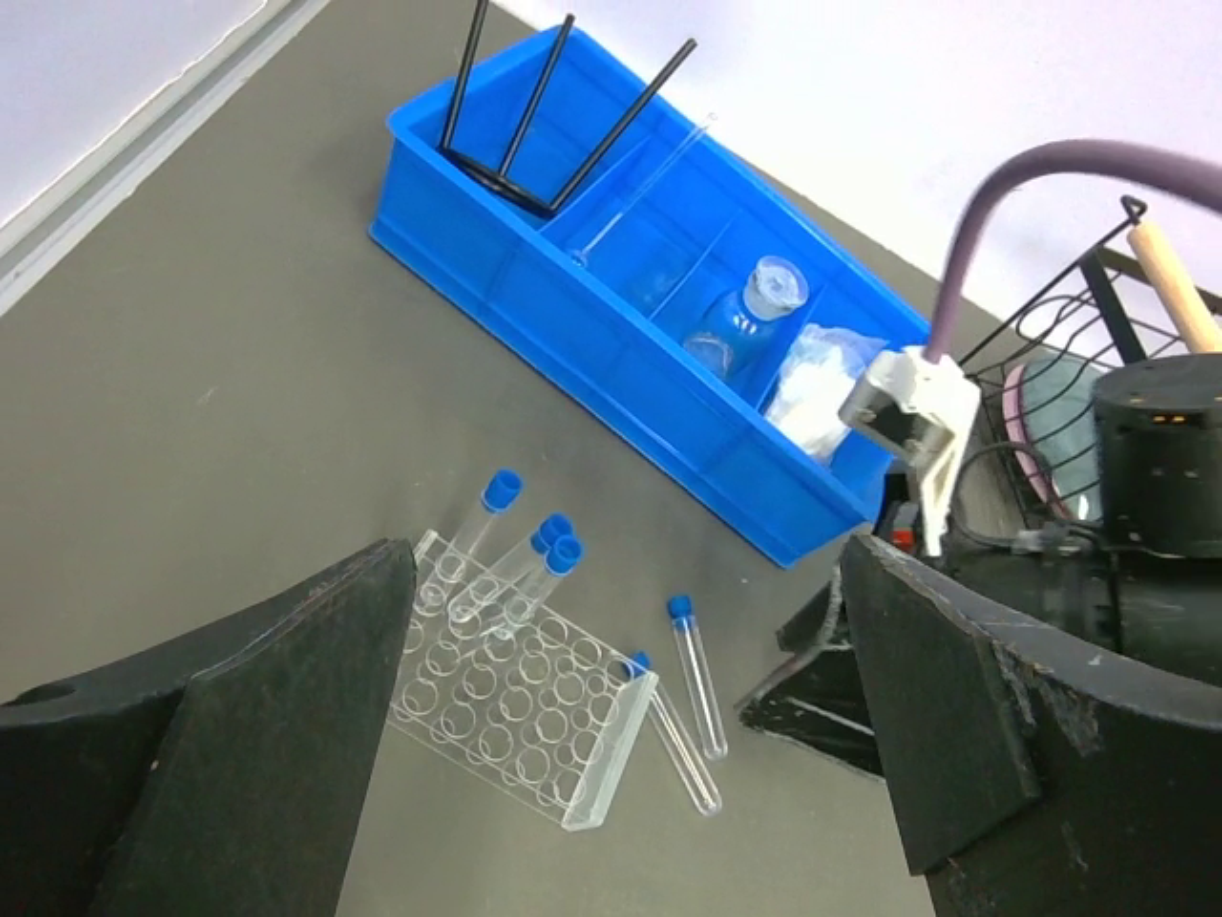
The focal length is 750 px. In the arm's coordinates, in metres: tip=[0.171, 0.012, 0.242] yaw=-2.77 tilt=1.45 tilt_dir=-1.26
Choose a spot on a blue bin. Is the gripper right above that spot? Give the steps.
Blue bin: at (600, 329)
Where the gripper would land: (394, 758)
Gap right in the picture ≈ 0.064 m
Gap up in the picture ≈ 0.222 m
Picture right, in the arm's axes = (cos(yaw), sin(yaw)) = (cos(-2.77), sin(-2.77)) = (-0.932, -0.363)
Picture up, in the arm's axes = (-sin(yaw), cos(yaw)) = (0.363, -0.932)
Move = gap right * picture right + gap up * picture up = 0.064 * (-0.932, -0.363) + 0.222 * (0.363, -0.932) = (0.021, -0.230) m
New position = tip + move = (0.171, 0.012) + (0.021, -0.230) = (0.192, -0.218) m
Length of the move = sqrt(0.021^2 + (-0.230)^2) = 0.231 m
Lined up (within 0.02 m)? 0.231 >= 0.02, so no
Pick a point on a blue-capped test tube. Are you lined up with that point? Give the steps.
Blue-capped test tube: at (485, 593)
Where the gripper would land: (394, 758)
Gap right in the picture ≈ 0.032 m
Gap up in the picture ≈ 0.082 m
Picture right, in the arm's axes = (cos(yaw), sin(yaw)) = (cos(-2.77), sin(-2.77)) = (-0.932, -0.363)
Picture up, in the arm's axes = (-sin(yaw), cos(yaw)) = (0.363, -0.932)
Move = gap right * picture right + gap up * picture up = 0.032 * (-0.932, -0.363) + 0.082 * (0.363, -0.932) = (0.000, -0.088) m
New position = tip + move = (0.171, 0.012) + (0.000, -0.088) = (0.171, -0.076) m
Length of the move = sqrt(0.000^2 + (-0.088)^2) = 0.088 m
Lined up (within 0.02 m)? 0.088 >= 0.02, so no
